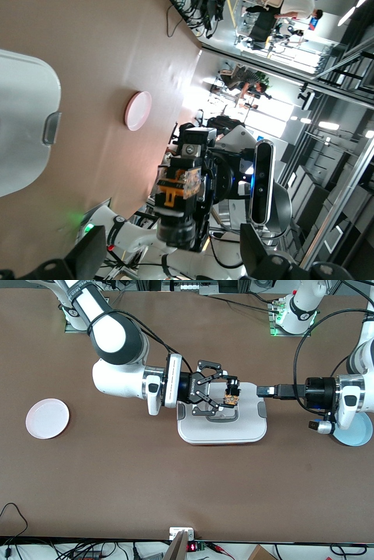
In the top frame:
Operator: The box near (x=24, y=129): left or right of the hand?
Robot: left
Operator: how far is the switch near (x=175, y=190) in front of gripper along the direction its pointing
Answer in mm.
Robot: 39
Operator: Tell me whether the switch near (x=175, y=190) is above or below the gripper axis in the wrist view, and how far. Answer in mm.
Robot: 16 up
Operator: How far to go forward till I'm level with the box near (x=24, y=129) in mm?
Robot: 224
